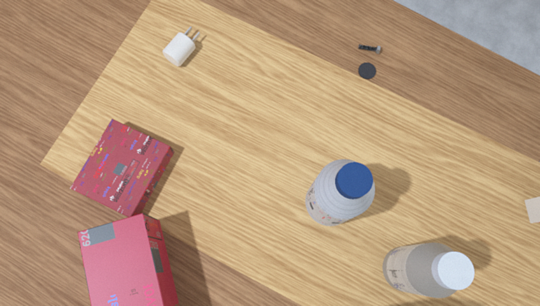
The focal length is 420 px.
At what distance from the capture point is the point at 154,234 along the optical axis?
42.4 centimetres

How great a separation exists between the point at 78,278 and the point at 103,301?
91 millimetres

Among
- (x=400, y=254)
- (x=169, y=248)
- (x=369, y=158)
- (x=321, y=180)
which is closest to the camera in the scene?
(x=321, y=180)

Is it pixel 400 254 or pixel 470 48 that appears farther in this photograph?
pixel 470 48

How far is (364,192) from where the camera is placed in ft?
1.152

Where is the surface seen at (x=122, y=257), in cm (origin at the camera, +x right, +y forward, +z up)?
(-13.7, 39.1, -9.7)

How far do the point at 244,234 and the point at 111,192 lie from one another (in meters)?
0.150

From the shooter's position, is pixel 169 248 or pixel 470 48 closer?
pixel 169 248

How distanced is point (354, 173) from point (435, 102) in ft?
0.732

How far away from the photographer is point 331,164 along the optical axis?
0.393 meters

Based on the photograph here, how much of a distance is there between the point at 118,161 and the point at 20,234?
0.135m

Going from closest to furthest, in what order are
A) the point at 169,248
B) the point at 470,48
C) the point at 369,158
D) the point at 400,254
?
the point at 400,254
the point at 169,248
the point at 369,158
the point at 470,48

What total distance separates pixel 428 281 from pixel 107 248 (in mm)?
290

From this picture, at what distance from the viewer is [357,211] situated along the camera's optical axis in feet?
1.254

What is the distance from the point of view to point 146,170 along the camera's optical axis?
0.457 meters

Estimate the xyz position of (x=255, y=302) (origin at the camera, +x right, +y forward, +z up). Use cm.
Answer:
(-1.6, 45.2, -16.0)

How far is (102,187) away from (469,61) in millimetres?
465

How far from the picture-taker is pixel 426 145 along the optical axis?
50.2 centimetres

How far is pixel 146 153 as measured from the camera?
0.462 m

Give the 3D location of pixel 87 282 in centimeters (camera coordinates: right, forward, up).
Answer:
(-16.7, 38.4, -11.8)

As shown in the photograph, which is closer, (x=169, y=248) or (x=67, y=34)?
(x=169, y=248)

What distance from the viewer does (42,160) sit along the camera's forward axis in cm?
48.3

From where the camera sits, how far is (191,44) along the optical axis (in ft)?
1.657
